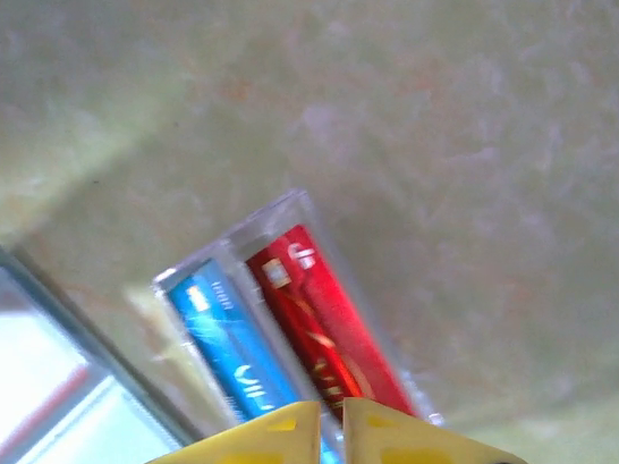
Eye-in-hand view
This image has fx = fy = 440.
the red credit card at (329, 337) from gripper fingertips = 6.9 cm
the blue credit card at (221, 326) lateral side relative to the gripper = left
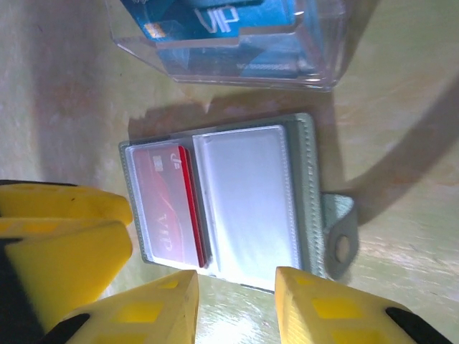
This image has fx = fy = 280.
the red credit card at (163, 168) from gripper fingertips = 12.0 cm
